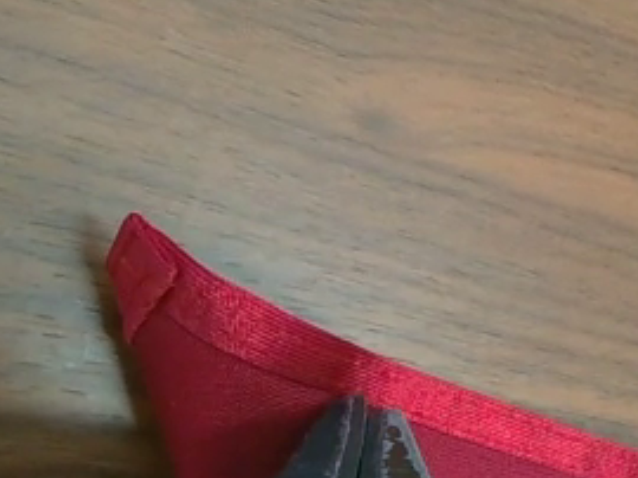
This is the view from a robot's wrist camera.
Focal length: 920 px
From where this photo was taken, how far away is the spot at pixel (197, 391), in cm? 13.7 cm
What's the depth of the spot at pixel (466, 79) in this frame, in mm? 167 mm
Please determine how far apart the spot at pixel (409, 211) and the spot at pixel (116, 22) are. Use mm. 56 mm
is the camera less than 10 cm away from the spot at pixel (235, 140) no
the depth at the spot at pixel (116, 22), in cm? 14.2 cm
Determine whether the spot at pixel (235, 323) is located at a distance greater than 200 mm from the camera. no
